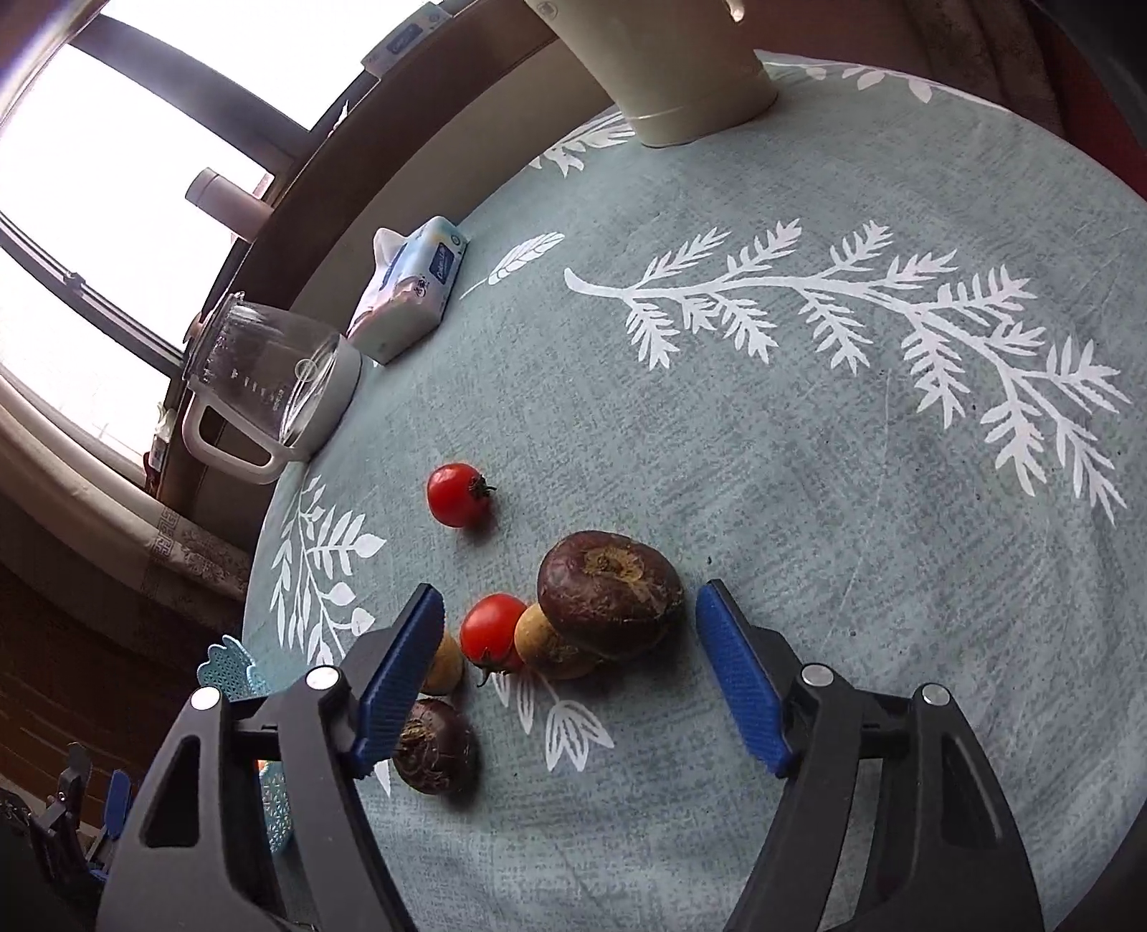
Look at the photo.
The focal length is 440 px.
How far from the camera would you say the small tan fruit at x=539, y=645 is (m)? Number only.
0.124
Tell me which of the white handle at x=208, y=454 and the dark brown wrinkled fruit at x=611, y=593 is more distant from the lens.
white handle
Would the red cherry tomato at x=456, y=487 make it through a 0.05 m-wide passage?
Yes.
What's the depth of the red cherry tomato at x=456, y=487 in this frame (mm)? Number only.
188
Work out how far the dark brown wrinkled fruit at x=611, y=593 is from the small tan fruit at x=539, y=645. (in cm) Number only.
3.3
